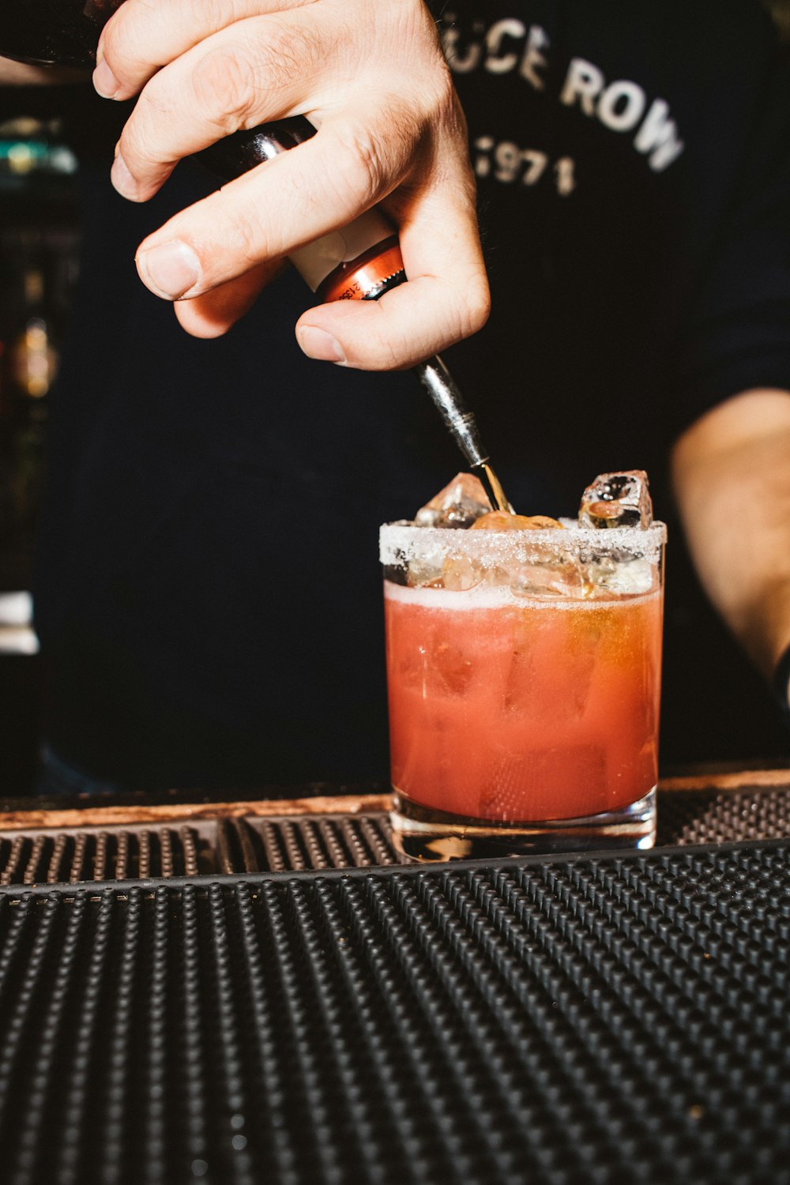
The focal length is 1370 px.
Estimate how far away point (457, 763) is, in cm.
40.5
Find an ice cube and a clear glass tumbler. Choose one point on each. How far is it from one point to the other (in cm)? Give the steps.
Ice cube: pixel (514, 521), depth ≈ 40.6 cm
Clear glass tumbler: pixel (522, 689), depth ≈ 39.7 cm
Gap across the image ≈ 4.9 cm
Depth gap = 40.6 - 39.7 = 0.9 cm
Total distance = √(gap across the image² + depth gap²) = √(4.9² + 0.9²) = 5.0 cm
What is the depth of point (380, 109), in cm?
38.9
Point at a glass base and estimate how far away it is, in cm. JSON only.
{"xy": [517, 837], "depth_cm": 40.3}
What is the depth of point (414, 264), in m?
0.41
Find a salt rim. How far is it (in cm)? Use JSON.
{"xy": [514, 543], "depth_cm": 38.3}
